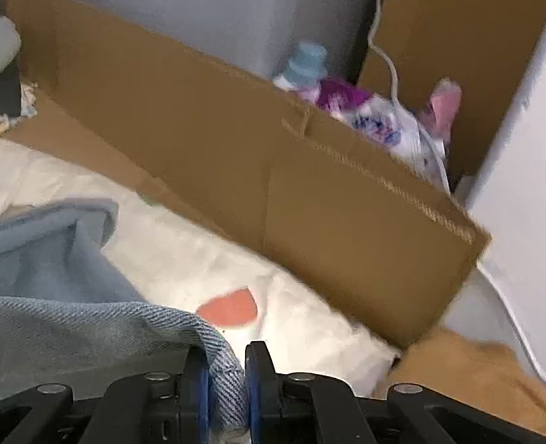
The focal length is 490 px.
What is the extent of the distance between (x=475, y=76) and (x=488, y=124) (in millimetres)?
77

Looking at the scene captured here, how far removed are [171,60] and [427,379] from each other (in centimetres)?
48.2

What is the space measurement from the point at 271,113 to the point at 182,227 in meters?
0.195

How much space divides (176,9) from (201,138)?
192 mm

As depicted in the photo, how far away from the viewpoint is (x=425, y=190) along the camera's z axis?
1.538 feet

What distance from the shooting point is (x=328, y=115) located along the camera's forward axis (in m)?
0.525

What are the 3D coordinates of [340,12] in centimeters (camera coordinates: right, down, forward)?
(11.1, -33.2, 72.2)

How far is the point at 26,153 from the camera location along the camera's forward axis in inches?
26.44

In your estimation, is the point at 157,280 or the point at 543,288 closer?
the point at 543,288

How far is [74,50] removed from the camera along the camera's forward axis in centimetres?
71.8

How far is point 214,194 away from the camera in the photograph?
65.6 centimetres

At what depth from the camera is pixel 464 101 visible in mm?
704

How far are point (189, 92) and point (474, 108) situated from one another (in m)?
0.430

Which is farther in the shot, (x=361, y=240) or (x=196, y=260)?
(x=196, y=260)

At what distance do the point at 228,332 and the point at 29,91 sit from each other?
60.4cm

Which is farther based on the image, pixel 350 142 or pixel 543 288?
pixel 350 142

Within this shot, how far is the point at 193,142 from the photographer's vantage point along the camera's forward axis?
63.9 centimetres

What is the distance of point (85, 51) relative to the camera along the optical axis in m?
0.705

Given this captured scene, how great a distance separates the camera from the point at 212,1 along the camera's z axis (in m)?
0.595

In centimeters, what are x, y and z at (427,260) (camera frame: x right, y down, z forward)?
(15.1, 3.7, 45.9)

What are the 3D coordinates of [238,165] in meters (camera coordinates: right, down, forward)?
(-0.042, -0.070, 0.605)

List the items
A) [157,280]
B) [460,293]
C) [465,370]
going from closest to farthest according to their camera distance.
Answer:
[465,370]
[460,293]
[157,280]

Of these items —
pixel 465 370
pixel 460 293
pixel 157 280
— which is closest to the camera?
pixel 465 370
